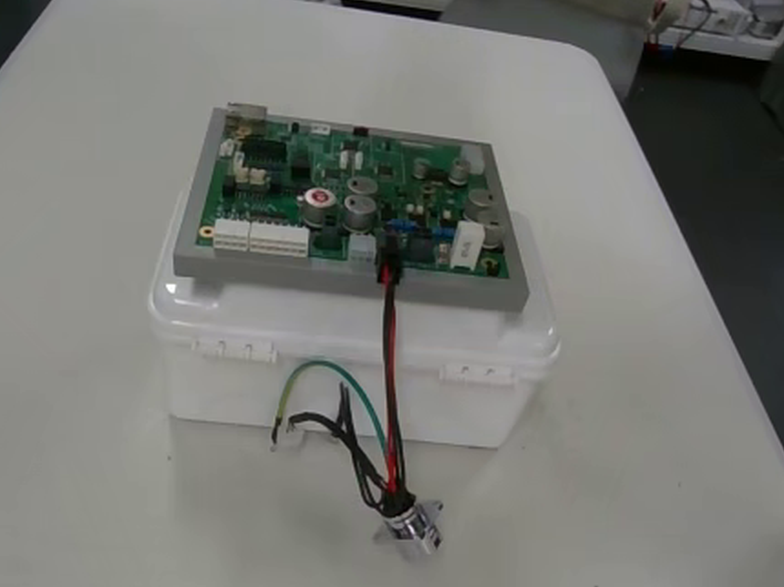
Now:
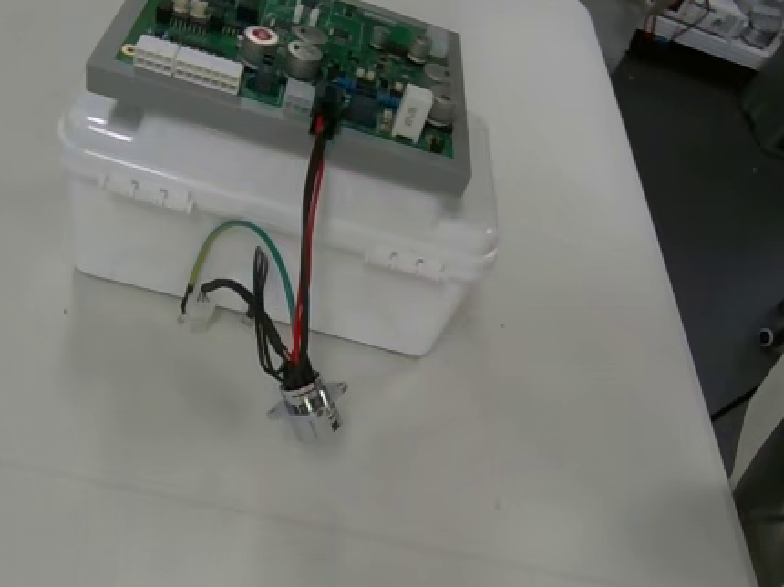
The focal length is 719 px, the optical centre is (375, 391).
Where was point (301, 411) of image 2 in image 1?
[405, 534]
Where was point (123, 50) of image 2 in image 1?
[201, 233]
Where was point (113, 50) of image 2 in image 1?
[193, 234]
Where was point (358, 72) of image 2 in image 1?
[408, 207]
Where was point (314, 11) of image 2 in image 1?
[358, 155]
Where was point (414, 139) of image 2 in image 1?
[472, 267]
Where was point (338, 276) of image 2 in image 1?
[414, 392]
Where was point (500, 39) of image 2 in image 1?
[517, 106]
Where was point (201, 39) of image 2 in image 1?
[264, 206]
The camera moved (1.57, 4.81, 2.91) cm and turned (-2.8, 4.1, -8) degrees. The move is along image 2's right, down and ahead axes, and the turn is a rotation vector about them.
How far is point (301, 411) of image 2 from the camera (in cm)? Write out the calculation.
Match in image 1: (405, 534)
Lens distortion: small
Corrected for the turn = (405, 534) rotated by (2.8, -4.1, 8) degrees = (336, 497)
Shift in y = 497 - 411 = 86 px
Pixels from centre = 497 - 391 = 106 px
Depth = (focal length * move down - pixels from centre * move ahead) / shift = (719 * 4.81 - 106 * 2.91) / 86 = (3458.39 - 308.46) / 86 = 3149.93 / 86 = 36.6 cm
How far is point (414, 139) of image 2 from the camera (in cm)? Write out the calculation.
Match in image 1: (472, 267)
Lens distortion: small
Corrected for the turn = (472, 267) rotated by (2.8, -4.1, 8) degrees = (440, 243)
Shift in y = 243 - 139 = 104 px
Pixels from centre = 243 - 391 = -148 px
Depth = (focal length * move down - pixels from centre * move ahead) / shift = (719 * 4.81 - (-148) * 2.91) / 104 = (3458.39 - (-430.68)) / 104 = 3889.07 / 104 = 37.4 cm
